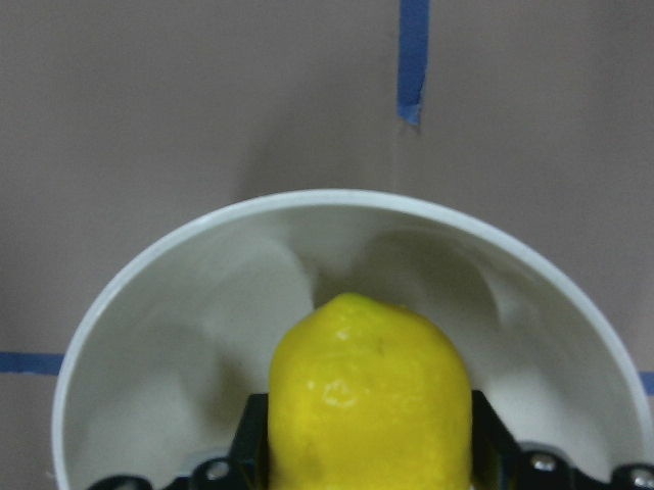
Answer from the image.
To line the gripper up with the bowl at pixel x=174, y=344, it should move 6.4 centimetres to the left and 2.4 centimetres up.
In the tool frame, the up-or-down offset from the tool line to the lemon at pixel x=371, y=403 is 2.0 centimetres up.
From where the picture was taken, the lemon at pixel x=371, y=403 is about 12.5 centimetres away.
